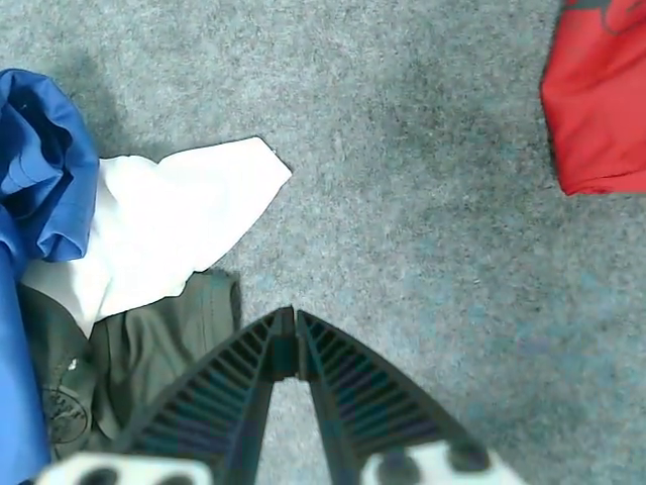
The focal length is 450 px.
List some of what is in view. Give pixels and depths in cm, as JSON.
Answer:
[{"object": "blue shirt", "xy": [40, 153], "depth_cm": 22.5}, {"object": "red shirt", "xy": [601, 102], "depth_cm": 21.8}, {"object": "white shirt", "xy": [171, 228], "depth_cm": 25.6}, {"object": "wide bare strip", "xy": [424, 203], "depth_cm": 25.9}, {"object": "dark green shirt", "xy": [131, 353], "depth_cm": 25.8}]

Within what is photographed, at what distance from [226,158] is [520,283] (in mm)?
180

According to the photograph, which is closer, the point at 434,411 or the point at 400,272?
the point at 434,411

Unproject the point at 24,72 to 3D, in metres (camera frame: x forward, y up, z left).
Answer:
(0.235, 0.088, 0.153)

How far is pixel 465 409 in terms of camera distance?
26.1 centimetres

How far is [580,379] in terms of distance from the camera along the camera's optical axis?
0.254 meters

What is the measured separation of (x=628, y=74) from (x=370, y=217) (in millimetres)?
140

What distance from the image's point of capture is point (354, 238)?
26.3cm

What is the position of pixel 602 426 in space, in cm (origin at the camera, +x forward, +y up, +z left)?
(25.4, -10.2, -15.6)

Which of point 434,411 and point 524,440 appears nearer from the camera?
point 434,411

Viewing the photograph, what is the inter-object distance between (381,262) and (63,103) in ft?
0.632

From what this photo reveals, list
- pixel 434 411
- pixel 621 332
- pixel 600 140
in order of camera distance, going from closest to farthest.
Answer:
pixel 434 411 → pixel 600 140 → pixel 621 332

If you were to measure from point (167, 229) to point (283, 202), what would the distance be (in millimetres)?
67

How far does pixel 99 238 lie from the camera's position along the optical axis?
0.809 feet

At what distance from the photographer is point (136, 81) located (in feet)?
0.894

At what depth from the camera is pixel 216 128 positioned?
269mm

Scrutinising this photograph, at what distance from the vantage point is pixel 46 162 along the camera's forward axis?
8.87 inches

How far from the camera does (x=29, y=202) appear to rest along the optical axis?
23.2 centimetres
